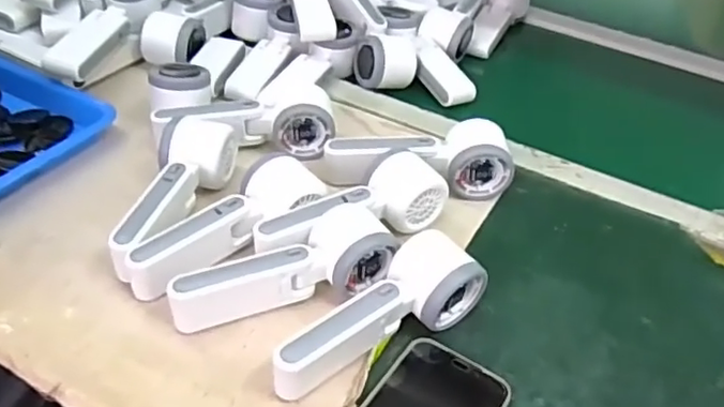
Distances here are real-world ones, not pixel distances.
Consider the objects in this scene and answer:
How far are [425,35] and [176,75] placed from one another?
0.302 meters

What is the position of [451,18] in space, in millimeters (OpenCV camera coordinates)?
(109, -224, 800)

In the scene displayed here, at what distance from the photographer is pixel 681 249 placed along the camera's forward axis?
57.4cm

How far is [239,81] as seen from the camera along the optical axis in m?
0.718

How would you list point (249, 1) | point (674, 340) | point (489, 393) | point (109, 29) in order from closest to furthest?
point (489, 393) < point (674, 340) < point (109, 29) < point (249, 1)

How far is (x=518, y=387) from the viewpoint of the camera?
1.507 ft

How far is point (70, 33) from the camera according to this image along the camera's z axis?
688 mm

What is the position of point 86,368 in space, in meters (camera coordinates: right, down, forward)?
(-0.186, 0.112, 0.445)

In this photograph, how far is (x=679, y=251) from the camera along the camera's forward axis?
573 mm

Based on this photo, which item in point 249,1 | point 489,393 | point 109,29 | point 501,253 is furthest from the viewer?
point 249,1

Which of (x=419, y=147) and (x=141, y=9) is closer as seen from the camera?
(x=419, y=147)

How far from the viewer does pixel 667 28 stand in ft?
5.465

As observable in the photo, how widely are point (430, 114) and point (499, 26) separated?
21.5cm

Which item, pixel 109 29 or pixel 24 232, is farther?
pixel 109 29

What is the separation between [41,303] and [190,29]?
35.5 cm

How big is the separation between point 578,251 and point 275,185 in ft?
0.870

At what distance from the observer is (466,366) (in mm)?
455

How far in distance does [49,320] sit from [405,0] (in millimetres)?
576

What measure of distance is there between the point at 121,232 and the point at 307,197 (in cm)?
14.4

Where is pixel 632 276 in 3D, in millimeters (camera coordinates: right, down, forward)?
(224, 61, 547)

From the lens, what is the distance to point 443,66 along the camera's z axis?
0.751m

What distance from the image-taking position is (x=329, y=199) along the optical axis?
20.89 inches

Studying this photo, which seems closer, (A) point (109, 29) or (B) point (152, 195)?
(B) point (152, 195)
